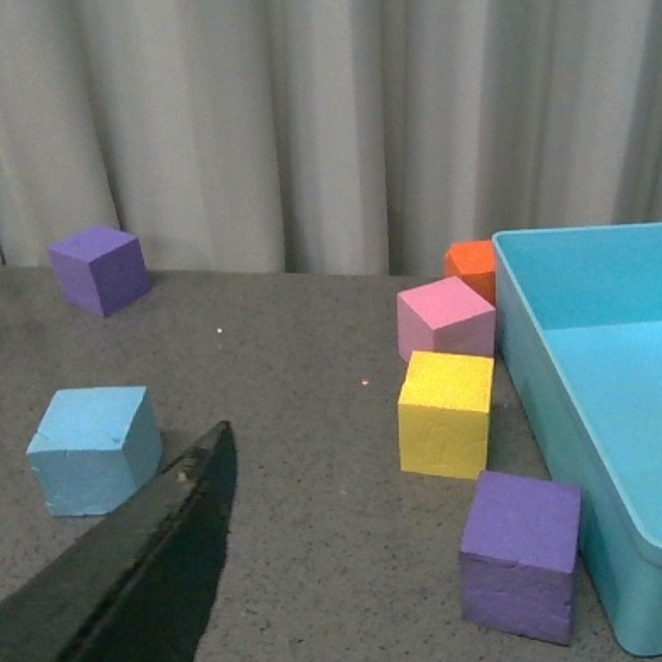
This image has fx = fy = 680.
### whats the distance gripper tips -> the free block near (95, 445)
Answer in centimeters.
37.8 centimeters

